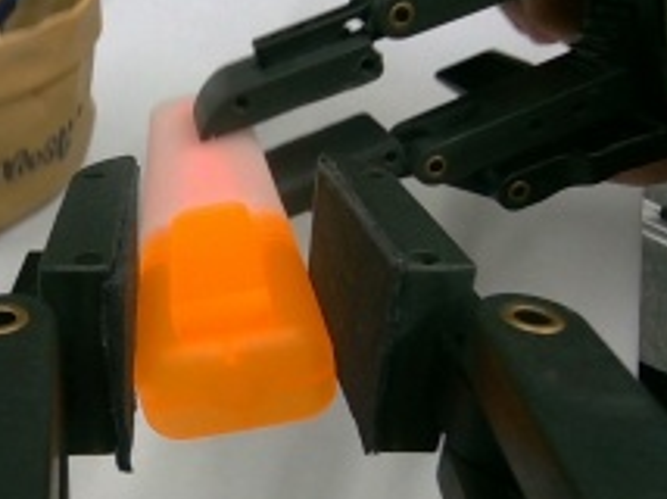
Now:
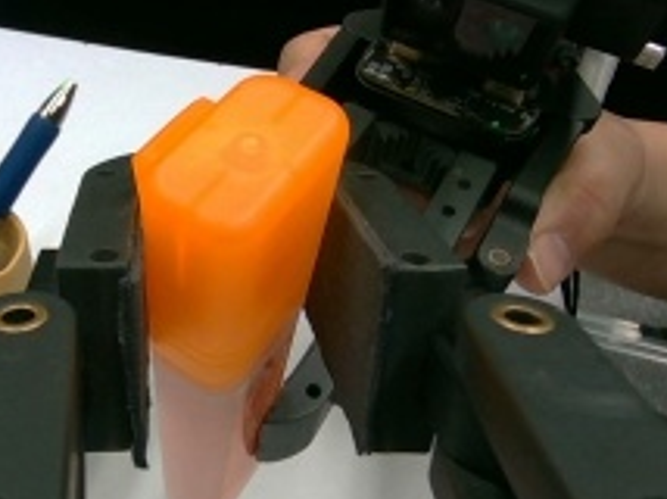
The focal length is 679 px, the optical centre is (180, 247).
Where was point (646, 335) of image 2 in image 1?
[666, 218]
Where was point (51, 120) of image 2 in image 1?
out of view
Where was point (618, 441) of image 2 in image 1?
on the gripper
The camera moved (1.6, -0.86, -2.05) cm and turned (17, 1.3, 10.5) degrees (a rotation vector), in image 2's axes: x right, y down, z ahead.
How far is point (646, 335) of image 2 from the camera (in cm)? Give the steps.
Match in image 1: (666, 218)
Lens distortion: small
Without the rotation = (666, 218) rotated by (-17, -1.3, -10.5) degrees = (654, 333)
Parallax in x = 654 − 646 = 8 px, too small to triangulate
Estimated depth ≈ 123.8 cm
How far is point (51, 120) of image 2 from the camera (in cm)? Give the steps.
Match in image 1: out of view, so can't triangulate
Estimated depth ≈ 23.6 cm
